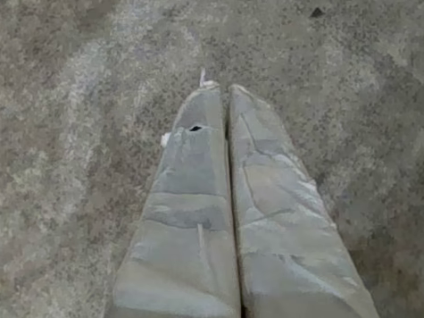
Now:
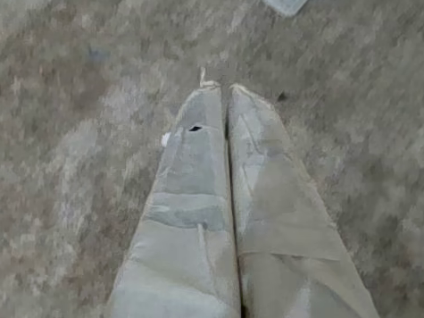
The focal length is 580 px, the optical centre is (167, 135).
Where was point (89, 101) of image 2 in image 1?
[97, 18]
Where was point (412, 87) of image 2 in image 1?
out of view
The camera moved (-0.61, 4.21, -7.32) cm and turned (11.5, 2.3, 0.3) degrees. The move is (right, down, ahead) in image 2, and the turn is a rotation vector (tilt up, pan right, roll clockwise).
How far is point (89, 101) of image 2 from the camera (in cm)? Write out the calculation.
In image 1: (97, 18)
Lens distortion: small
Without the rotation = (97, 18) rotated by (-11.5, -2.3, -0.3) degrees = (74, 136)
Shift in y = 136 - 101 = 35 px
Pixels from centre = 136 - 135 = 1 px
Depth = (focal length * move down - pixels from centre * move ahead) / shift = (580 * 4.21 - 1 * (-7.32)) / 35 = (2441.8 - (-7.32)) / 35 = 2449.12 / 35 = 70.0 cm
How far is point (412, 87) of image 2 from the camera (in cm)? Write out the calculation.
In image 1: out of view, so can't triangulate
Depth ≈ 74.1 cm
